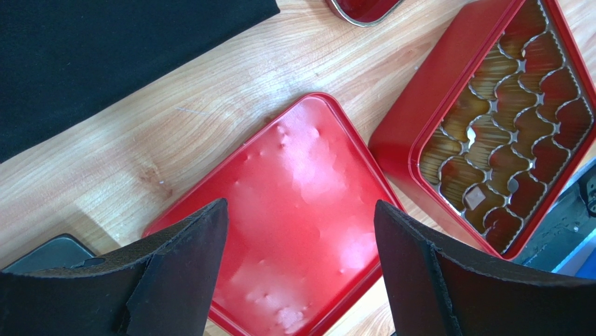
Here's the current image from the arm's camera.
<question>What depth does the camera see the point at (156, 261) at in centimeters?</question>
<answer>approximately 7.7cm</answer>
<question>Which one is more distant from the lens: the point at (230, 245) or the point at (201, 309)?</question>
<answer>the point at (230, 245)</answer>
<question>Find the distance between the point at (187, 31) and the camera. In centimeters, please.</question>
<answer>approximately 18.6cm</answer>
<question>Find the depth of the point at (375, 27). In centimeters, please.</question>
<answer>approximately 24.8cm</answer>
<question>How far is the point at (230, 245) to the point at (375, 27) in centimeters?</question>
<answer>approximately 21.3cm</answer>
